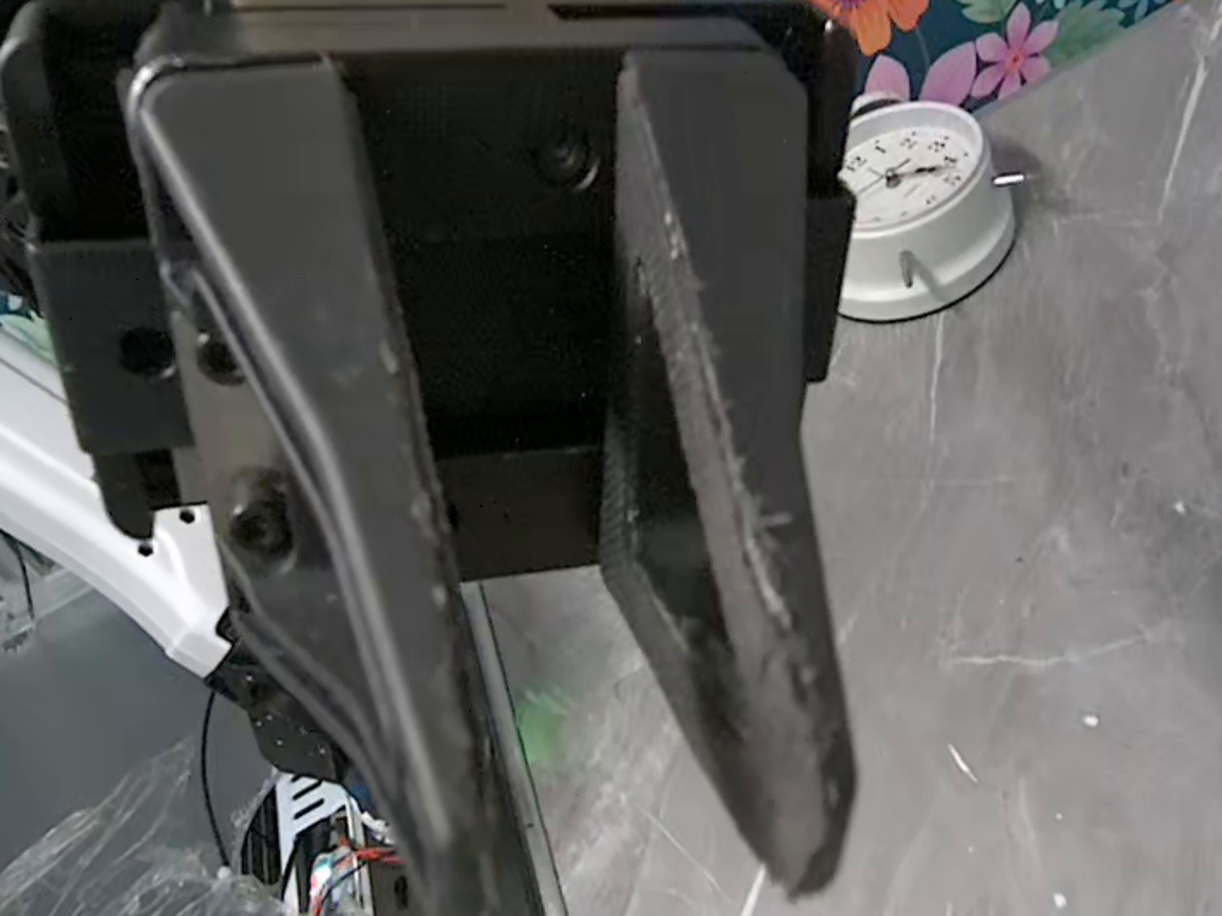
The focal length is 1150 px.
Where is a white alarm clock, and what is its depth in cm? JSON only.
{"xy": [930, 239], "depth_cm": 60.0}
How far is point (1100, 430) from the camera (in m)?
0.53
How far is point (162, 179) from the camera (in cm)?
11.3
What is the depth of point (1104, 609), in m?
0.48
